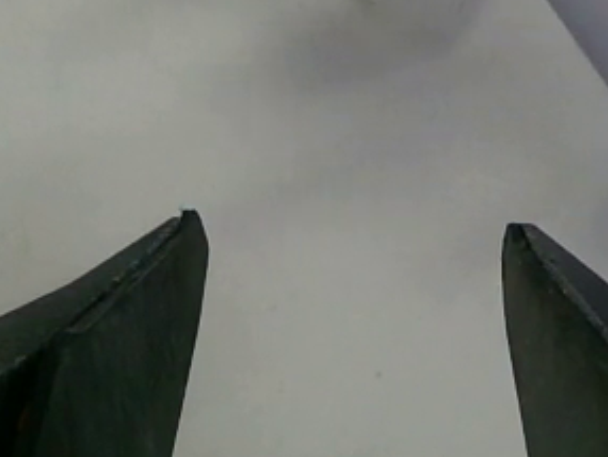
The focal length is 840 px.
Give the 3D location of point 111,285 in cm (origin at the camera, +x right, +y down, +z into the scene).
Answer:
(-2.5, 0.7, 11.2)

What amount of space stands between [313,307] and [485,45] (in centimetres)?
30.3

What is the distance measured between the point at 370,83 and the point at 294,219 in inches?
5.20

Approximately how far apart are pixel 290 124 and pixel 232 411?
0.17 metres

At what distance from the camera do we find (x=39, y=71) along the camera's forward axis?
415mm

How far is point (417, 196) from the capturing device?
1.703ft

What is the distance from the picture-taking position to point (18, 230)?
0.38m

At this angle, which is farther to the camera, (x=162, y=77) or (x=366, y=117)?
(x=366, y=117)

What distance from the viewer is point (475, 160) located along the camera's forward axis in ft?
1.85

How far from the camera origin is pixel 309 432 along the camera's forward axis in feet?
1.34

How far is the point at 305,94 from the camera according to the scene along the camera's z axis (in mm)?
506

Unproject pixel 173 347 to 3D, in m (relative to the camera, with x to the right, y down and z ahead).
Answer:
(-0.020, 0.018, 0.136)

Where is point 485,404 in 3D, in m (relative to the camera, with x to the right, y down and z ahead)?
(0.103, 0.099, 0.474)

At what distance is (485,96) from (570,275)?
0.51 metres

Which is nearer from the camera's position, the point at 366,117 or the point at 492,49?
the point at 366,117

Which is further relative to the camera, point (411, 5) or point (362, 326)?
point (411, 5)

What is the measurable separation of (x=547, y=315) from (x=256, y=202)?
1.126 ft

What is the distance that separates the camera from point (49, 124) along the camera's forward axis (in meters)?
0.41

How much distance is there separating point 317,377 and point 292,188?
0.11 meters

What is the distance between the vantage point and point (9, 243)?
37.1cm

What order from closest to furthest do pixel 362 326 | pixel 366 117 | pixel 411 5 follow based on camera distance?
1. pixel 362 326
2. pixel 366 117
3. pixel 411 5

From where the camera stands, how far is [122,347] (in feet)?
0.36

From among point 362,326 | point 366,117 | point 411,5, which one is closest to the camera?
point 362,326
